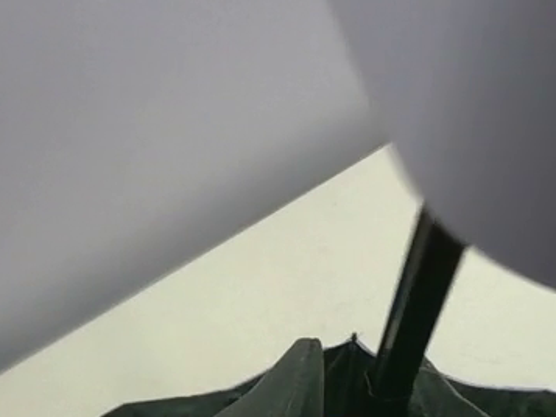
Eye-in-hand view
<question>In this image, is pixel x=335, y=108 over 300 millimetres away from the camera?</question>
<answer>yes</answer>
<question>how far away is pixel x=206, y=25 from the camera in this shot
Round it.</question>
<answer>That's 73 centimetres.</answer>
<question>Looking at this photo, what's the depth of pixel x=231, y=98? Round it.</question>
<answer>78 centimetres or so.</answer>
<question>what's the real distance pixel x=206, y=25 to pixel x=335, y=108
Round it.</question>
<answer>20 centimetres</answer>
